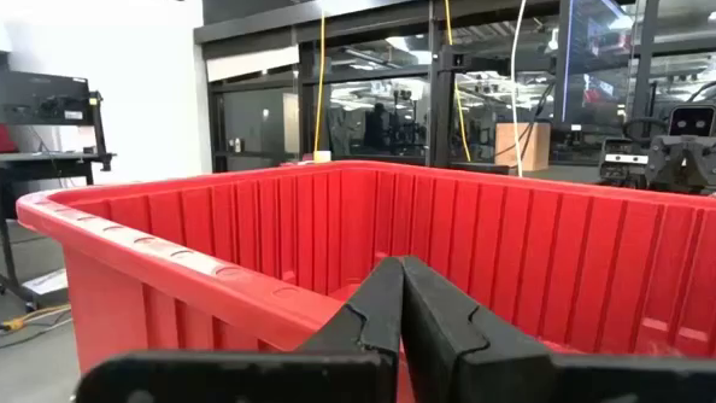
What's the z-distance of pixel 112,251 from the camera?
roughly 0.205 meters
What's the z-distance of pixel 245,216 from the camera?
roughly 0.455 meters
What's the z-distance of pixel 235,181 from the camera?
roughly 0.438 meters
What's the z-distance of pixel 604,231 from the camera?
roughly 0.434 meters
What's the z-distance of pixel 230,340 from the camera?
roughly 0.170 meters
What's the z-distance of pixel 280,261 from the camera?
roughly 0.509 meters
How far from the camera would you say pixel 234,133 is?
roughly 4.669 meters
how far pixel 280,261 from pixel 112,251
roughly 0.310 meters
